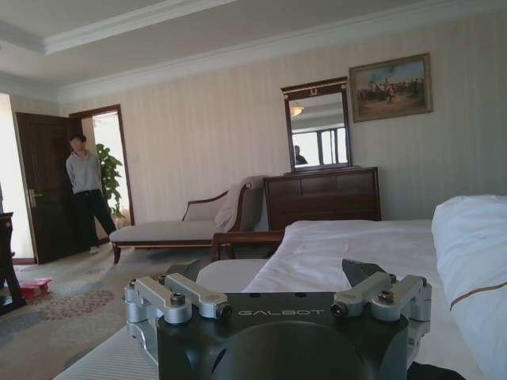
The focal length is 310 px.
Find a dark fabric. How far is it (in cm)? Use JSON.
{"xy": [90, 203], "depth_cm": 445.5}
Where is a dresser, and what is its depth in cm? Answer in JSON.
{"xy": [328, 194], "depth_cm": 318.5}
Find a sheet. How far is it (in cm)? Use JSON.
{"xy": [305, 264], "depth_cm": 105.5}
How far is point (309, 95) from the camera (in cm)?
355.7
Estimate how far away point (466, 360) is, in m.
0.504
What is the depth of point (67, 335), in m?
2.043
